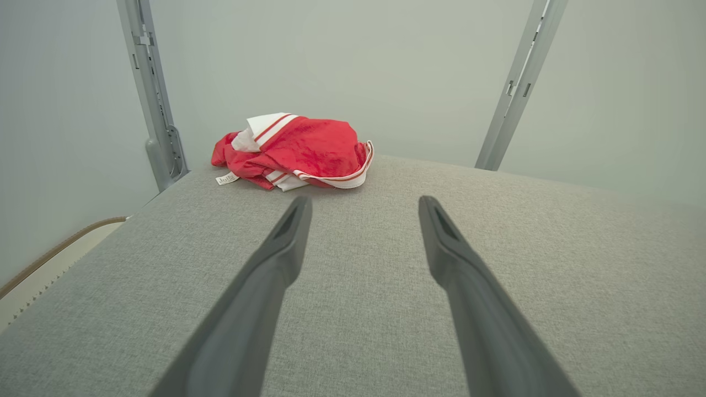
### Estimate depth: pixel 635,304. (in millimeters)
roughly 258 millimeters

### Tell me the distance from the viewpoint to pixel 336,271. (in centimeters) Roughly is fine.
roughly 26 centimeters

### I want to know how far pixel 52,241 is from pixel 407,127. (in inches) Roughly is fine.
roughly 33 inches

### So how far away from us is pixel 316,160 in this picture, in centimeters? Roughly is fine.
roughly 36 centimeters

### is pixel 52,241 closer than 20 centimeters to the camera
nope

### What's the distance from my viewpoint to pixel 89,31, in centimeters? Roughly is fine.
roughly 51 centimeters

